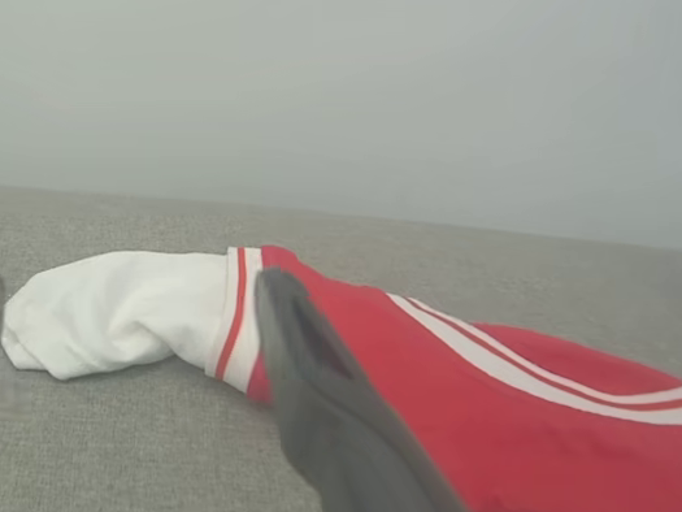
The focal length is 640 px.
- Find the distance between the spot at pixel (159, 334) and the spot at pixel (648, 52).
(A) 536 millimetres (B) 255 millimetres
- A
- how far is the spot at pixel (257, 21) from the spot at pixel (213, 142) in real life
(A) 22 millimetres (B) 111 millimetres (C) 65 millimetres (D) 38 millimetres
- B
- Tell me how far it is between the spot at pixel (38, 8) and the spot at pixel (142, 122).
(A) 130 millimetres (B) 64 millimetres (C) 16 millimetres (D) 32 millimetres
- A
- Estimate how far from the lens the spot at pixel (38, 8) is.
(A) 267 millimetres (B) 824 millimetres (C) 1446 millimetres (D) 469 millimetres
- D
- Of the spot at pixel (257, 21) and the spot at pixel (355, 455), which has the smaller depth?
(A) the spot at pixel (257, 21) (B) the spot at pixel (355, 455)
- B
